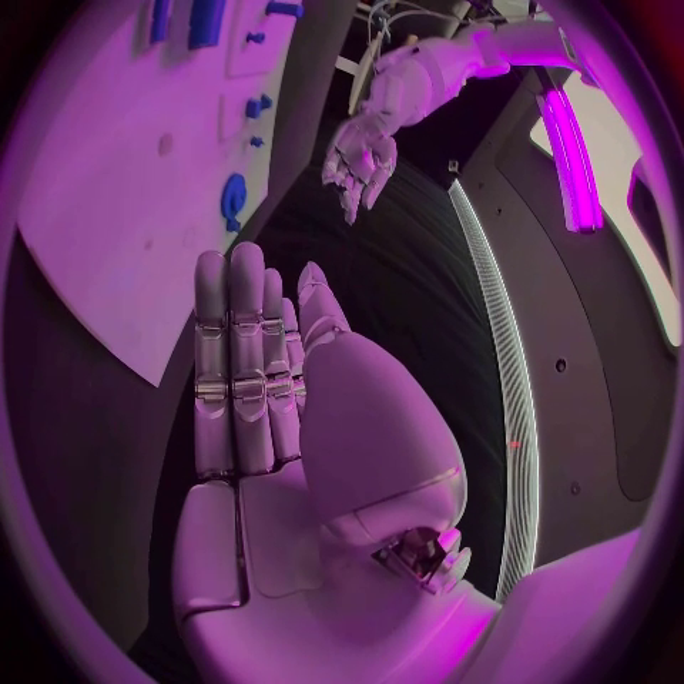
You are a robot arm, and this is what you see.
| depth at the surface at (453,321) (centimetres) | 120.4 |
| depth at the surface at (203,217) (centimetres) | 19.9 |
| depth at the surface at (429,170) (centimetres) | 217.8 |
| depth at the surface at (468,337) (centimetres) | 122.9 |
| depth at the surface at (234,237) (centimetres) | 31.1 |
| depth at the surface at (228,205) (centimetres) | 23.8 |
